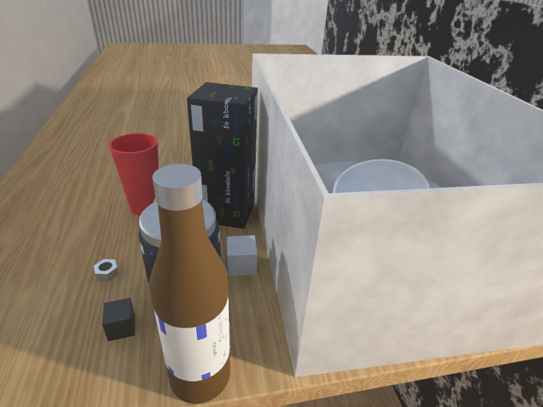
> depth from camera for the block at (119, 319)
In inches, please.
14.7 inches.
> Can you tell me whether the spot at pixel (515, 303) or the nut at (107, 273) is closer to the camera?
The spot at pixel (515, 303).
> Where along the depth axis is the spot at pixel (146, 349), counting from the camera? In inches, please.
14.9 inches.
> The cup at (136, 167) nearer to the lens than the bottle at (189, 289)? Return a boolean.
False
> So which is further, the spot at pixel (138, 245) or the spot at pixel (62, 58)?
The spot at pixel (62, 58).
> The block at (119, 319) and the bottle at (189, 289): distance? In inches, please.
6.6 inches.
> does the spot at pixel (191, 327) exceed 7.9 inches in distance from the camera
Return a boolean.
True
